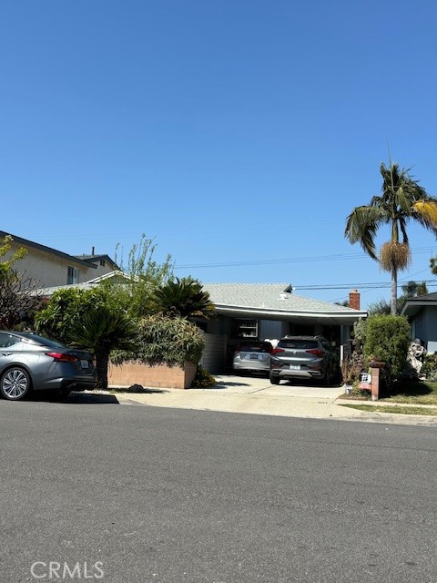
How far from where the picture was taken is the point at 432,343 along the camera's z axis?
22078 mm

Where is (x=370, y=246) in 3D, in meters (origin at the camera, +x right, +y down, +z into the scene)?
(5.78, -1.71, 22.64)

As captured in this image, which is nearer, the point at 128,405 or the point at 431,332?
the point at 128,405

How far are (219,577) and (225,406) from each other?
10226 millimetres

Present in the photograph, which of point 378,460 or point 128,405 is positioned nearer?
point 378,460

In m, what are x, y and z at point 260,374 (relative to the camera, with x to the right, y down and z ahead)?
(1.75, 3.45, 24.73)

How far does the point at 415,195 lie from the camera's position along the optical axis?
72.5 ft

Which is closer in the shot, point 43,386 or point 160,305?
point 43,386

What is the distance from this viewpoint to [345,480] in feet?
21.2

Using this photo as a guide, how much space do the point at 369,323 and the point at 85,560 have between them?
1340 cm

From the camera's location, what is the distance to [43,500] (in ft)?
17.5

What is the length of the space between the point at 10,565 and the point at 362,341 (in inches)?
676

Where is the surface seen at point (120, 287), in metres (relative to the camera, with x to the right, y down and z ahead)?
(-3.61, -0.15, 22.06)

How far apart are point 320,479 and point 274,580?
278 cm

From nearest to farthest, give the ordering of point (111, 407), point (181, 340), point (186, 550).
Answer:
point (186, 550) < point (111, 407) < point (181, 340)

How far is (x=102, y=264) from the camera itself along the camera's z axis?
136ft

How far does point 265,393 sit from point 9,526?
1253 cm

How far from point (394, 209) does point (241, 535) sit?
759 inches

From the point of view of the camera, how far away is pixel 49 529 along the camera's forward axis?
4.59m

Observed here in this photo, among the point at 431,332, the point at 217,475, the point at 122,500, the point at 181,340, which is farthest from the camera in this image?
the point at 431,332

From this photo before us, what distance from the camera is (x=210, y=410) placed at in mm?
13438

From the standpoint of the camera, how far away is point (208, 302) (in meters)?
19.1

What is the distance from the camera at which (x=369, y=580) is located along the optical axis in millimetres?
3855
